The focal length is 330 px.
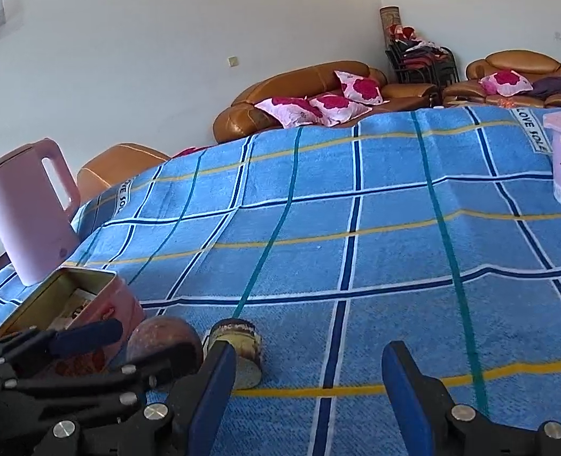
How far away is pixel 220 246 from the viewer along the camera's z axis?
327 millimetres

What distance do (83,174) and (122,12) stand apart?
5.204 ft

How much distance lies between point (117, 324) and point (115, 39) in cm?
256.3

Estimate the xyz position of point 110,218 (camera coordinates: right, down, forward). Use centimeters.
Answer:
(-28.3, -2.1, 49.6)

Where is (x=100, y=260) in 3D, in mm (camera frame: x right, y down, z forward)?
(-250, 39, 405)

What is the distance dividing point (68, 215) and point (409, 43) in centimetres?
394.9

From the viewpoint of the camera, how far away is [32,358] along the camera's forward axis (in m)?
0.138

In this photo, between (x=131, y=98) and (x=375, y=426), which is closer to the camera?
(x=375, y=426)

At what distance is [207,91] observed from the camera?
2528 mm

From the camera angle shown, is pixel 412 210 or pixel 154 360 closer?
pixel 154 360

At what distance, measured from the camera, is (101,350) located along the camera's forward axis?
0.706 ft

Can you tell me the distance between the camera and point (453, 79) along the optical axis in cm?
329.4

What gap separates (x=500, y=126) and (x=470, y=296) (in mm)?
263

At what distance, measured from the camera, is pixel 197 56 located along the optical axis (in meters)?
2.395

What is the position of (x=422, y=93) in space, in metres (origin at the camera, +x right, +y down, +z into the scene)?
(1.383, -1.385, 2.885)

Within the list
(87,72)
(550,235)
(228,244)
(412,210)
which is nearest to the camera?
(550,235)

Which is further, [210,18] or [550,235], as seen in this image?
[210,18]

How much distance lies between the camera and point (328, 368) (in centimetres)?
16.9

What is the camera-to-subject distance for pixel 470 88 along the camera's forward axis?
2644mm

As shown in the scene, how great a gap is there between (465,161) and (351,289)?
0.730 feet

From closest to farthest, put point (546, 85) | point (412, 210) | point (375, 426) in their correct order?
point (375, 426), point (412, 210), point (546, 85)

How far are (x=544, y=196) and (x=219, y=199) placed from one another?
0.382 metres

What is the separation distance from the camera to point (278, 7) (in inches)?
107.08
